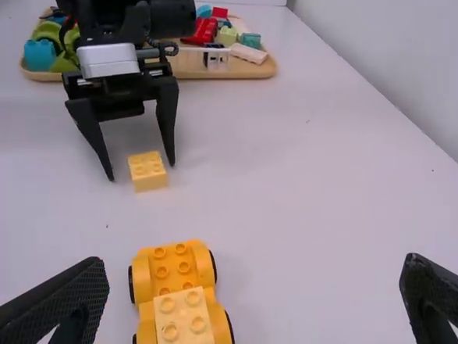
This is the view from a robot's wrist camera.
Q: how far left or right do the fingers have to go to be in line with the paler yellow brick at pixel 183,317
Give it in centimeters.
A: left: 4.1
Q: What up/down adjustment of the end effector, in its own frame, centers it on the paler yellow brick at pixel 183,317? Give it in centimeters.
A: down: 9.3
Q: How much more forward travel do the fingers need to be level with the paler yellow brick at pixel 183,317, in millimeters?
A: 54
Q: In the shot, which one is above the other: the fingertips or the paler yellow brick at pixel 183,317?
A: the fingertips
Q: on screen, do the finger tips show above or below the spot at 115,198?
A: below
